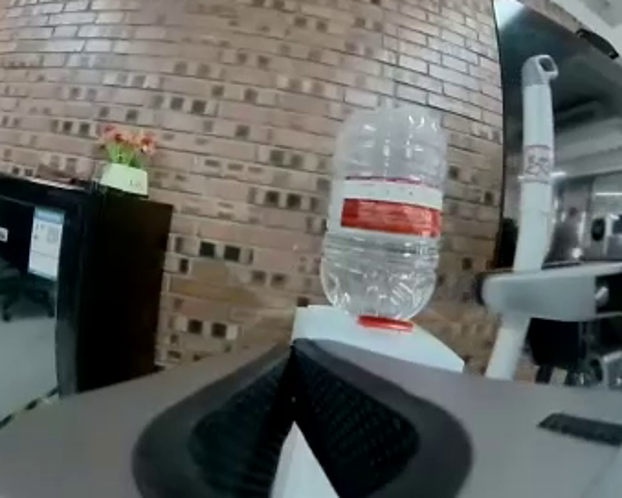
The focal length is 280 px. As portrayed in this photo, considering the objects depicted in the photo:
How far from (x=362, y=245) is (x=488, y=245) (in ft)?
2.407

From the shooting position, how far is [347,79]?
803mm

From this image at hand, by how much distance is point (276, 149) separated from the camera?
797 millimetres

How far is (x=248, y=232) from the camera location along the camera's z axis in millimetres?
818

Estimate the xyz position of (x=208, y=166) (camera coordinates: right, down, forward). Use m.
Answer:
(-0.312, -0.243, 0.771)

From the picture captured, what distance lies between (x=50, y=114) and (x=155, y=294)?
2.430 ft

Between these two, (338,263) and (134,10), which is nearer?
(338,263)

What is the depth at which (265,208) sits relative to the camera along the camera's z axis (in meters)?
0.816

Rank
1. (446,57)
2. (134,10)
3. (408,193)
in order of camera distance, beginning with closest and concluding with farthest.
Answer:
(408,193) < (134,10) < (446,57)

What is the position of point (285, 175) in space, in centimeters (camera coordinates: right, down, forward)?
(-7.8, -22.2, 81.2)

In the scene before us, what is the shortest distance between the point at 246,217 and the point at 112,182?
394 millimetres

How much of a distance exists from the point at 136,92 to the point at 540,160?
100.6 cm

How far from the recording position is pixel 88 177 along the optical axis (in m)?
0.713

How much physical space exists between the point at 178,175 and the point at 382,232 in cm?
62.1

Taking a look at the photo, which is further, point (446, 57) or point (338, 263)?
point (446, 57)

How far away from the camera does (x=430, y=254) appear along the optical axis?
53.8 centimetres

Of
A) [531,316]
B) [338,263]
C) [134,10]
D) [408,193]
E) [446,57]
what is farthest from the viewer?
[446,57]

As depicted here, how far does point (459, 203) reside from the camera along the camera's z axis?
925 millimetres

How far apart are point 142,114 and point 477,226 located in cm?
123.1

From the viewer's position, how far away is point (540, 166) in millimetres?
170

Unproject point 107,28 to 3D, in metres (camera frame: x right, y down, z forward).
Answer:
(-0.735, -0.755, 0.635)

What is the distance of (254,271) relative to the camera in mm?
836

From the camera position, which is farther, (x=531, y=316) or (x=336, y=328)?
(x=336, y=328)
